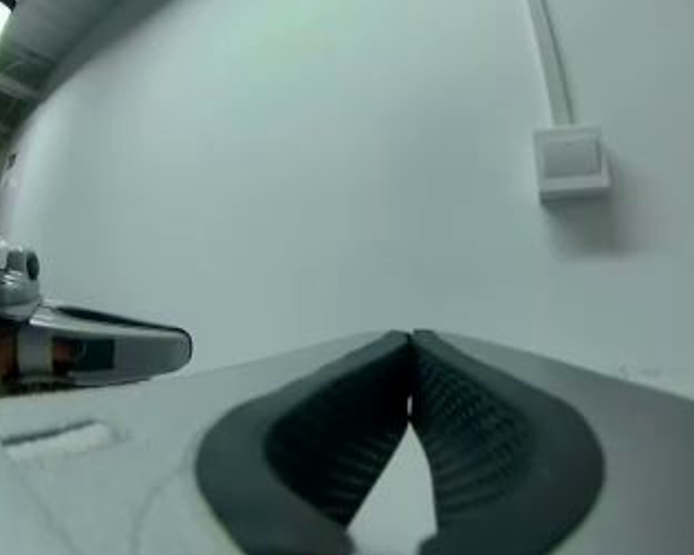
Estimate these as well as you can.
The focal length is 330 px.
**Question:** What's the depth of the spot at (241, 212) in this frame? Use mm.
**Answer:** 628 mm

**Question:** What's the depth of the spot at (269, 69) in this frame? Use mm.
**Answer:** 620 mm

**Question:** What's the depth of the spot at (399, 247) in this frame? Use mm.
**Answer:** 469 mm

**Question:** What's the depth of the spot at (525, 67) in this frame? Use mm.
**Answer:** 366 mm

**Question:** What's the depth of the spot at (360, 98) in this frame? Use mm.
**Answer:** 505 mm

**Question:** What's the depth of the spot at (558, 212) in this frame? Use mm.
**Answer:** 360 mm

